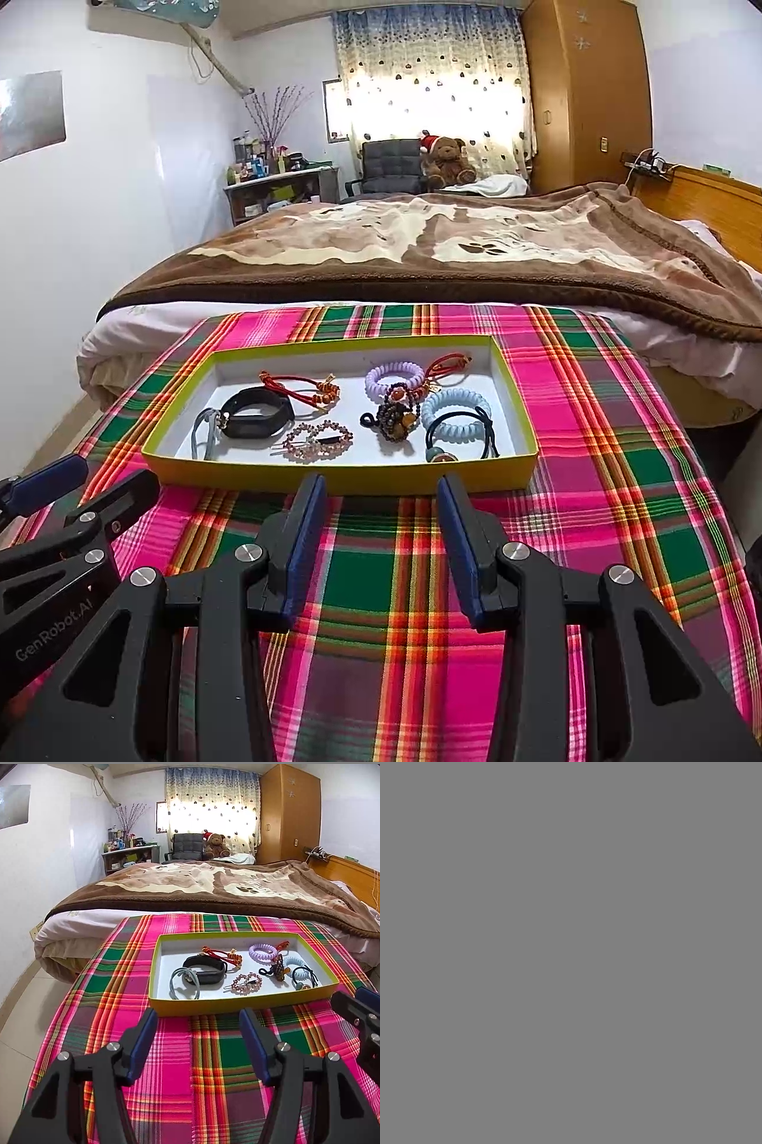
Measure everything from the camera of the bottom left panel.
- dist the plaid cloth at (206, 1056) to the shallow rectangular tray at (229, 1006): 0.065 metres
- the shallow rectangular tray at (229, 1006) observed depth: 0.204 metres
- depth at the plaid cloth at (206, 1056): 0.168 metres
